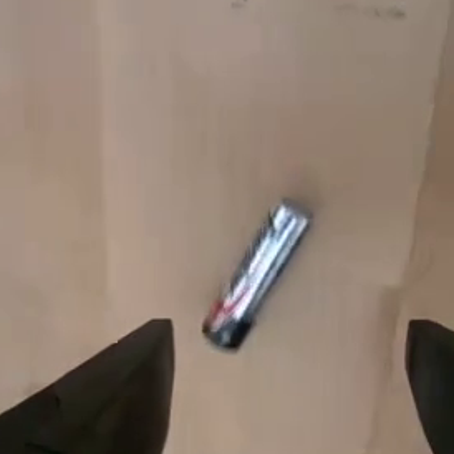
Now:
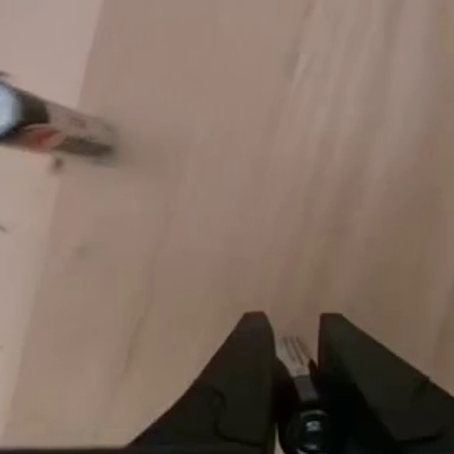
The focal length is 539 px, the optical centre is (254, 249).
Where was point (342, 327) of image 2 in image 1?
on the gripper
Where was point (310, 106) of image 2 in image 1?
out of view
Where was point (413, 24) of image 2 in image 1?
out of view
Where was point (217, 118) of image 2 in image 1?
out of view
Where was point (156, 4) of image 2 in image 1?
out of view
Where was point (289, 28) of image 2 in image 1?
out of view
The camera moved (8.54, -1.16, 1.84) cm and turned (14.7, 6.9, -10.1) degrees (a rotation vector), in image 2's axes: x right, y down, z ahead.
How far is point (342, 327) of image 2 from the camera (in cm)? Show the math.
In image 1: it moves with the camera, so can't triangulate
Estimated depth: about 10.0 cm
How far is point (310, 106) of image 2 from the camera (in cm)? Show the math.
In image 1: out of view, so can't triangulate
Estimated depth: about 11.6 cm
